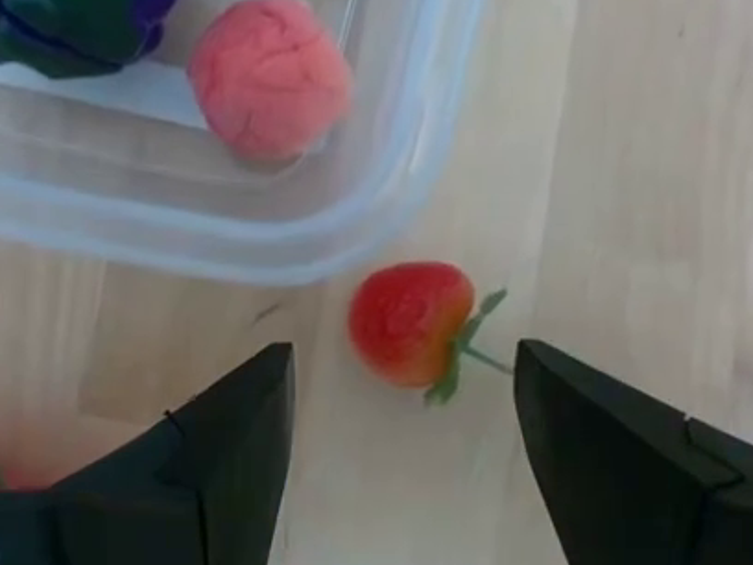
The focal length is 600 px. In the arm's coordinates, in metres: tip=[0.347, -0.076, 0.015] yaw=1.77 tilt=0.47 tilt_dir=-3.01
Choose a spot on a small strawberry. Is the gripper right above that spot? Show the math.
Small strawberry: at (412, 324)
Going straight down, the gripper lands at: (395, 363)
Error right in the image ~ 0.004 m
Error up in the image ~ 0.007 m
Image right, in the arm's axes = (cos(yaw), sin(yaw)) = (cos(1.77), sin(1.77)) = (-0.198, 0.980)
Image up, in the arm's axes = (-sin(yaw), cos(yaw)) = (-0.980, -0.198)
Move = error right * image right + error up * image up = 0.004 * (-0.198, 0.980) + 0.007 * (-0.980, -0.198) = (-0.008, 0.003) m
Goal = tip + move = (0.347, -0.076) + (-0.008, 0.003) = (0.339, -0.073) m
Distance to move = sqrt((-0.008)**2 + 0.003**2) = 0.009 m
Lined up (within 0.02 m)? 0.009 < 0.02, so yes
